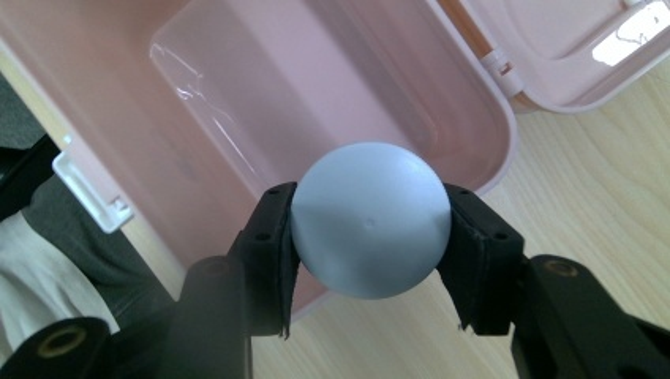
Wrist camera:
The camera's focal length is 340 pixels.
Of the point at (286, 221) and the point at (528, 18), which is a longer way from the camera?
[a] the point at (286, 221)
[b] the point at (528, 18)
Answer: b
Given the point at (368, 98) and the point at (372, 248), return the one closer to the camera.
[a] the point at (372, 248)
[b] the point at (368, 98)
Answer: a
camera to the point at (37, 59) longer than camera to the point at (182, 108)?
[a] Yes
[b] No
Answer: b
What depth does the camera see the point at (187, 135) at?
[a] 0.145 meters
[b] 0.252 meters
Answer: b
